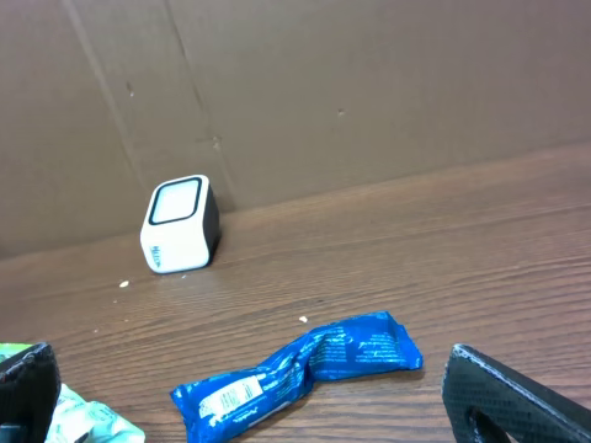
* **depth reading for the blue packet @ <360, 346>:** 11.7 inches
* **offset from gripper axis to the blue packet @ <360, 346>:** 3.2 inches to the right; 5.5 inches down
